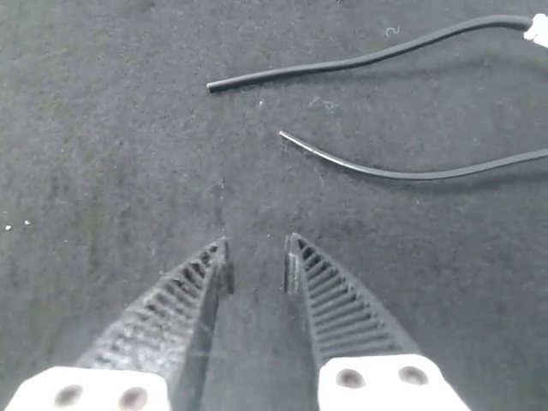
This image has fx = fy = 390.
The camera's distance to pixel (91,74) is greater than its distance to pixel (324,278) by 2.8in.
The distance between the lens and pixel (118,146) is 6.7in.
The camera is separated from pixel (326,162) by 6.2in.
In the real scene, pixel (45,391) and pixel (326,162) are separated by 4.7in, point to point.
Relative to the camera, pixel (425,160) is deeper than pixel (45,391) by 3.2in.
The depth of pixel (521,92) is 6.2in.
